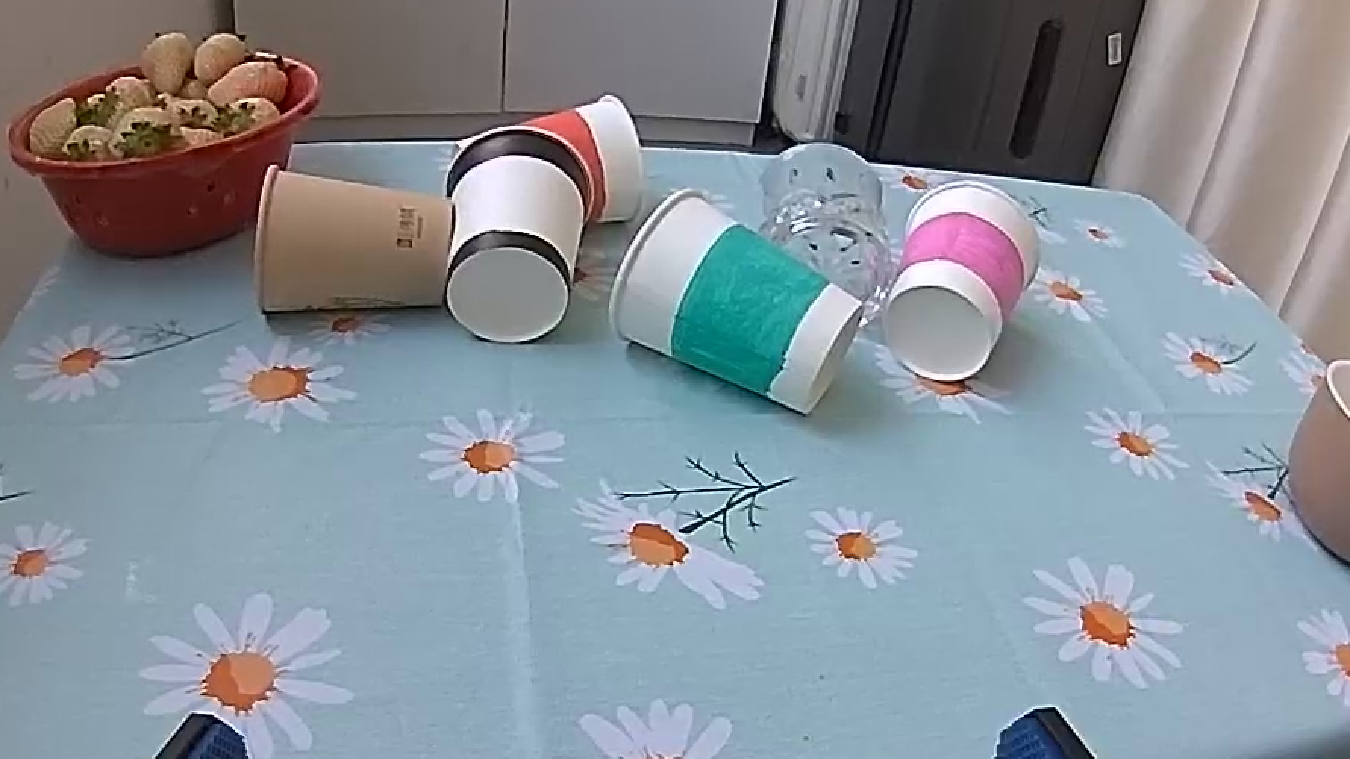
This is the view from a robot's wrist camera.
[request] Seen from the reverse side of a transparent slide of this photo, which side of the teal-banded cup at (712, 294) is the brown cup at (334, 246) on: right or left?
[reply] Right.
[request] Someone behind the camera is looking at the teal-banded cup at (712, 294). Which way should they turn their head to see the brown cup at (334, 246), left or right?
[reply] Left.
